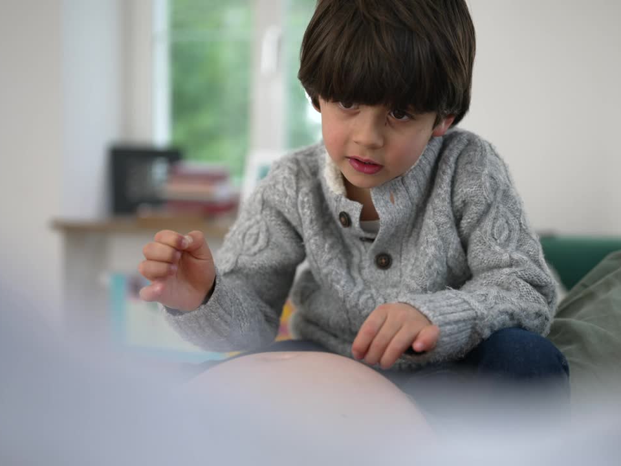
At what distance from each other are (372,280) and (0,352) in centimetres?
50

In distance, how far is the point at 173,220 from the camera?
6.32 ft

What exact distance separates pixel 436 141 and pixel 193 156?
5.57 ft

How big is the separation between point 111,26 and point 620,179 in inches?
64.6

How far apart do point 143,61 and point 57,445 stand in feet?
7.07

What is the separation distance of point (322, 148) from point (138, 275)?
146cm

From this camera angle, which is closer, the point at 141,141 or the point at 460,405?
the point at 460,405

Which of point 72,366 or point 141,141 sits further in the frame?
point 141,141

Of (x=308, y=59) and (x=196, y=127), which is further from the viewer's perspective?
(x=196, y=127)

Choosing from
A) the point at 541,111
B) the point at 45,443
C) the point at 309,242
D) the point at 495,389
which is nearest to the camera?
the point at 45,443

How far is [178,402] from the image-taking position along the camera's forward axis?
0.29 m

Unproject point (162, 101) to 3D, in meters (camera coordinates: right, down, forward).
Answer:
(-0.52, -0.46, 2.30)

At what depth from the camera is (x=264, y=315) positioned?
77 centimetres

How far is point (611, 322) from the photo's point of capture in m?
0.64

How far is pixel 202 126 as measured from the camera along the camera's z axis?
230cm

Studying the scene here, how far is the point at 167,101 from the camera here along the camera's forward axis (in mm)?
2317

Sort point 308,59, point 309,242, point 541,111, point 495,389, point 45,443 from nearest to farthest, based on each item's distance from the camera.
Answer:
point 45,443, point 495,389, point 308,59, point 309,242, point 541,111

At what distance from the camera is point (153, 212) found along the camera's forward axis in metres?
2.04

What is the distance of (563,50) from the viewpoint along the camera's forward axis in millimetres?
1347

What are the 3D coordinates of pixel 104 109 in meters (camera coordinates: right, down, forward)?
(-0.68, -0.41, 2.19)

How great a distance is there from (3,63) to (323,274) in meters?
1.57

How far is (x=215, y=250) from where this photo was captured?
1934 millimetres

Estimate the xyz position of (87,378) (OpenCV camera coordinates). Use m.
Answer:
(-0.09, 0.06, 0.27)
